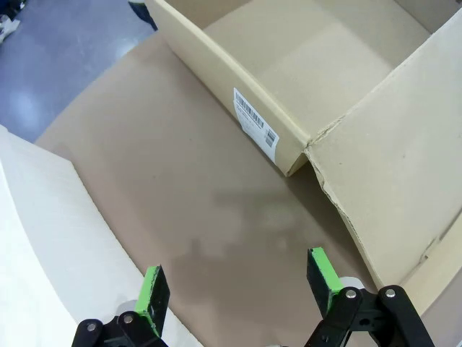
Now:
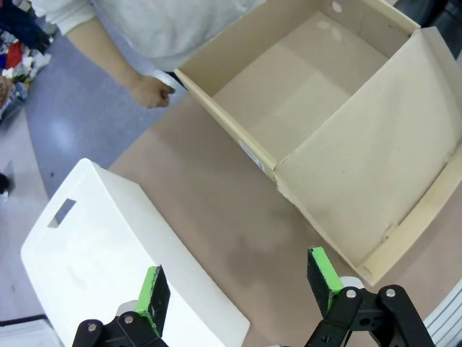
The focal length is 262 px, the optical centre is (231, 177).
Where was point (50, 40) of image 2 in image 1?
[21, 5]
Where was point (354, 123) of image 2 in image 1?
[426, 85]
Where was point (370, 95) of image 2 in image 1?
[442, 49]
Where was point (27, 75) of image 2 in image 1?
out of view
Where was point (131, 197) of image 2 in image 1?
[50, 182]
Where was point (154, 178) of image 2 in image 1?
[91, 154]
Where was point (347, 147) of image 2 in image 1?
[416, 120]
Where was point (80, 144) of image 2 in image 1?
[38, 116]
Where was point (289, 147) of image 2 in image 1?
[298, 117]
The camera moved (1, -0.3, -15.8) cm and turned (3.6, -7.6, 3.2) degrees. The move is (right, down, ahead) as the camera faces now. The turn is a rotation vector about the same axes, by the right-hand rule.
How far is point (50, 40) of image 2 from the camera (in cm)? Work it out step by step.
Same point in image 1: (21, 5)
Lens distortion: too large to triangulate
Estimated depth: about 226.7 cm
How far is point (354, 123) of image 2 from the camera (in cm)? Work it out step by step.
Same point in image 1: (426, 85)
Lens distortion: too large to triangulate
Estimated depth: about 28.9 cm
